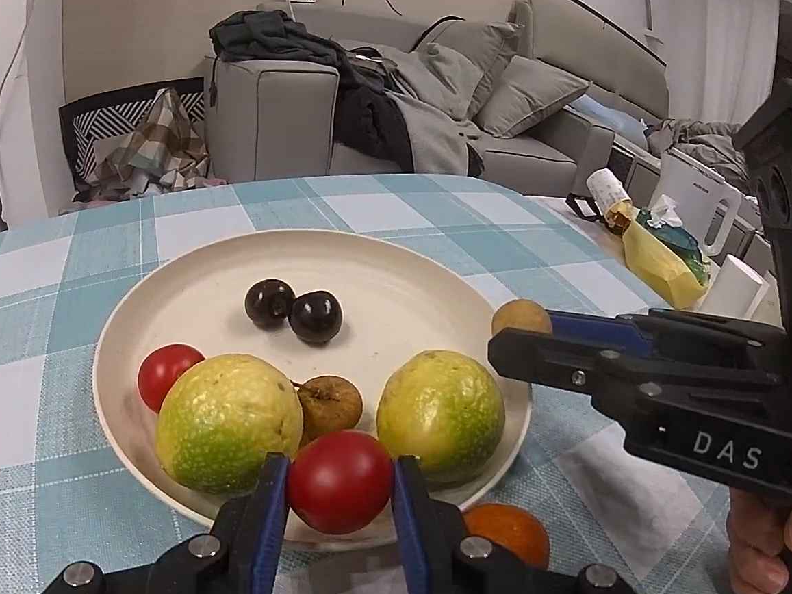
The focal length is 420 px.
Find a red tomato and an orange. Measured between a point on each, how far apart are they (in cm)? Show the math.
Red tomato: pixel (340, 482), depth ~ 10.5 cm
Orange: pixel (513, 530), depth ~ 10.9 cm
Offset across the image ~ 5.4 cm
Depth offset = 10.9 - 10.5 = 0.4 cm
Total distance = sqrt(offset across the image**2 + depth offset**2) = sqrt(5.4**2 + 0.4**2) = 5.4 cm
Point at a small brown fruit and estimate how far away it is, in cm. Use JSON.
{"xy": [330, 400], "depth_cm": 15.4}
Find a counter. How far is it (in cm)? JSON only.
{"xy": [10, 475], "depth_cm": 13.6}
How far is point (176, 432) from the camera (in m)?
0.119
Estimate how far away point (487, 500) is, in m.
0.158
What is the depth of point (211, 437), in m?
0.118
